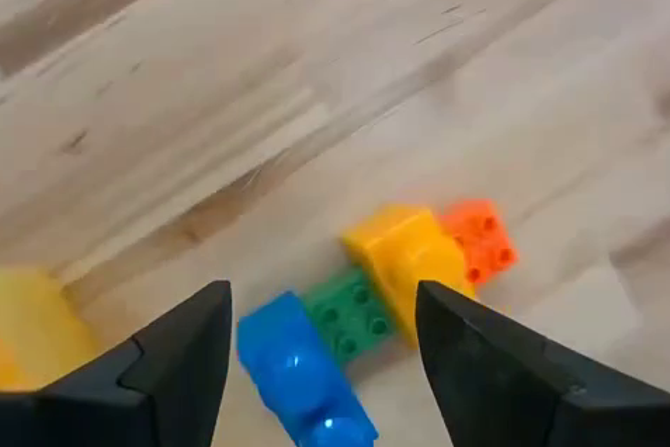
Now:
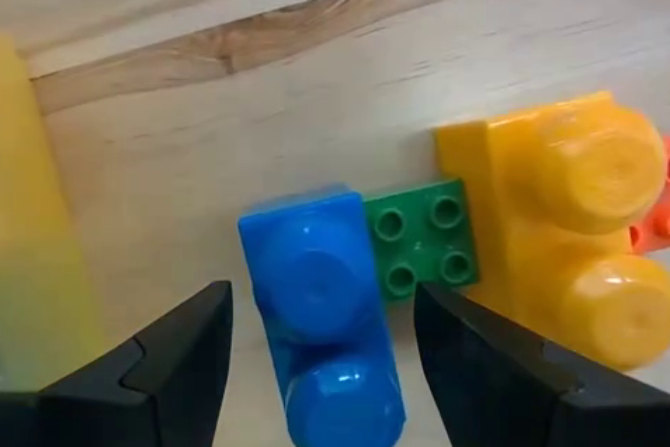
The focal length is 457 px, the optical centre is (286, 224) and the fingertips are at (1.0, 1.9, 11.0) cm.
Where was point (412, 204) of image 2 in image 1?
[339, 299]
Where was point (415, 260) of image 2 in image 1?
[353, 332]
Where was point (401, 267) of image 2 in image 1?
[346, 339]
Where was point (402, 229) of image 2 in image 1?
[339, 316]
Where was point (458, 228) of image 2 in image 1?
[372, 304]
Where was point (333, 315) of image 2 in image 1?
[312, 391]
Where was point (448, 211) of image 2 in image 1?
[363, 296]
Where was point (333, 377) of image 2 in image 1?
[323, 426]
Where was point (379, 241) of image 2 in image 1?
[327, 328]
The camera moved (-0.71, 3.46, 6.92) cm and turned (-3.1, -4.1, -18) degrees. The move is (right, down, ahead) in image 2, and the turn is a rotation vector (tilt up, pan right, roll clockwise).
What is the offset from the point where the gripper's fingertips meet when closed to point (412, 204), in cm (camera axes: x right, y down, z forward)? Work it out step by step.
In image 1: (339, 299)
Lens distortion: small
With the camera's turn undone = (339, 299) rotated by (3.1, 4.1, 18) degrees = (349, 293)
Parallax in y = 293 − 204 = 89 px
Pixels from centre = 293 − 224 = 69 px
Depth = (focal length × move down − pixels from centre × move ahead) ÷ parallax = (457 × 3.46 − 69 × 6.92) ÷ 89 = (1581.22 − 477.48) ÷ 89 = 1103.74 ÷ 89 = 12.4 cm
Right of the camera = (x − centre x) × depth ÷ focal length = (412 − 286) × 12.4 ÷ 457 = 3.4 cm
Down from the camera = (y − centre y) × depth ÷ focal length = (204 − 224) × 12.4 ÷ 457 = -0.5 cm
From the fingertips = (right, down, depth) − fingertips = (3.4, -0.5, 12.4) − (1.0, 1.9, 11.0) = (2.4, -2.4, 1.4) cm
Between the fingers? no
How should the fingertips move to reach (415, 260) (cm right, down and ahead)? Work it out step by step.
In image 1: (353, 332)
Lens distortion: small
With the camera's turn undone = (353, 332) rotated by (3.1, 4.1, 18) degrees = (352, 328)
Parallax in y = 328 − 260 = 68 px
Pixels from centre = 328 − 224 = 104 px
Depth = (focal length × move down − pixels from centre × move ahead) ÷ parallax = (457 × 3.46 − 104 × 6.92) ÷ 68 = (1581.22 − 719.68) ÷ 68 = 861.54 ÷ 68 = 12.7 cm
Right of the camera = (x − centre x) × depth ÷ focal length = (415 − 286) × 12.7 ÷ 457 = 3.6 cm
Down from the camera = (y − centre y) × depth ÷ focal length = (260 − 224) × 12.7 ÷ 457 = 1.0 cm
From the fingertips = (right, down, depth) − fingertips = (3.6, 1.0, 12.7) − (1.0, 1.9, 11.0) = (2.6, -0.9, 1.7) cm
Between the fingers? no
